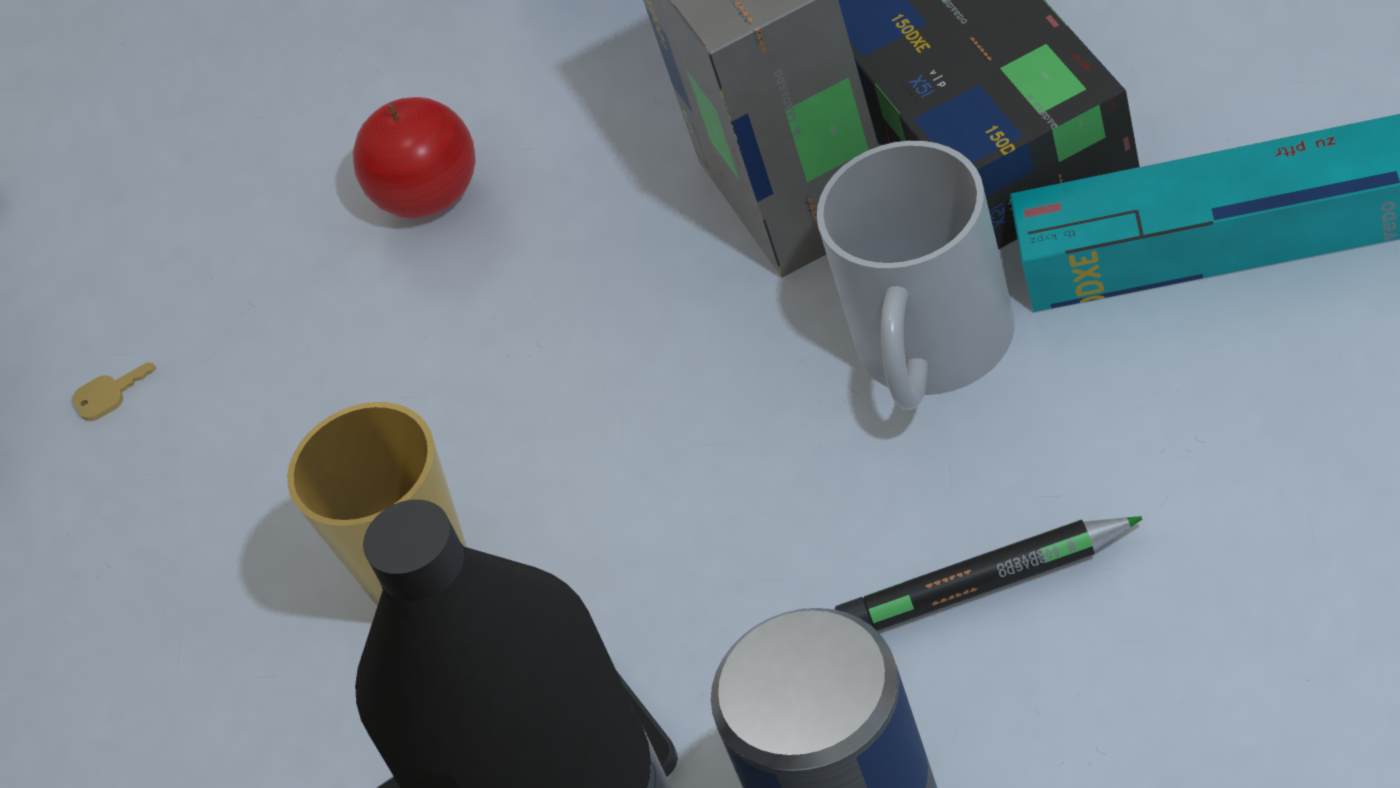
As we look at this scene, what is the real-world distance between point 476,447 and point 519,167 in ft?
0.590

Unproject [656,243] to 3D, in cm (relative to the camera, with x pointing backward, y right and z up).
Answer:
(-146.9, -2.1, 7.4)

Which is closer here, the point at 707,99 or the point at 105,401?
the point at 707,99

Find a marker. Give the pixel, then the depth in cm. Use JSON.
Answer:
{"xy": [985, 572], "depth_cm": 128.3}

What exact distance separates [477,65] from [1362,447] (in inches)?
21.01

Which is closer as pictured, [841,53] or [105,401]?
[841,53]

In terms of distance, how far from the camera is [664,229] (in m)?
1.474

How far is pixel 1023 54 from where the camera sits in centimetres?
140.7

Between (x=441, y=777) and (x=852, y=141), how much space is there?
0.477 metres

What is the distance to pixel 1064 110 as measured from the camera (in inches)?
54.29

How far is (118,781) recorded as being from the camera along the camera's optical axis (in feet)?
4.401

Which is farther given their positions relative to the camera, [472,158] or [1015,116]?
[472,158]

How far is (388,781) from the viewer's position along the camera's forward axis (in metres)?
1.297

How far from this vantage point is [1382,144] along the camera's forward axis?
1349mm

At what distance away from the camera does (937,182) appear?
4.460 feet

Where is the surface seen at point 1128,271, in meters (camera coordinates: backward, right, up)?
(-1.367, 0.197, 0.056)

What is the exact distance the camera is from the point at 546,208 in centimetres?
150.2

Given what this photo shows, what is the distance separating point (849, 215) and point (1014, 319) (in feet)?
0.308
